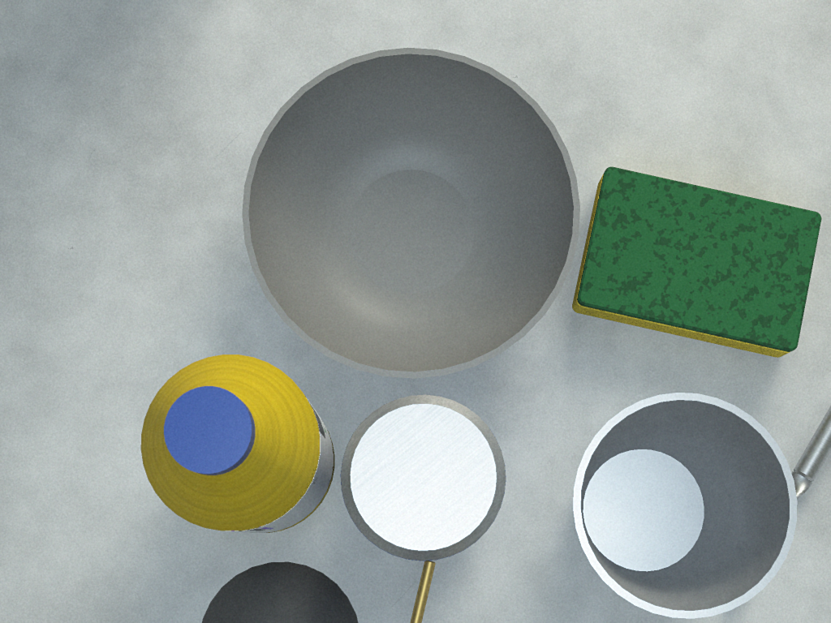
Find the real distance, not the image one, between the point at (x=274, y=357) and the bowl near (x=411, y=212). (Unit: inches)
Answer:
4 inches.
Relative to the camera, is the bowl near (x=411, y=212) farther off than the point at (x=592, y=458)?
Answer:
Yes.
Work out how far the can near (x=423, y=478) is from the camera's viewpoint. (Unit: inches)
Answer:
24 inches.
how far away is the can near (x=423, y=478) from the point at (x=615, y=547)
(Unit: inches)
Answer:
6 inches.
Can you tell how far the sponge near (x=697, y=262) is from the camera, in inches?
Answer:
28 inches.
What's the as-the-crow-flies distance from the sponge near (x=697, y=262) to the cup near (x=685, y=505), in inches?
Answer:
5 inches.
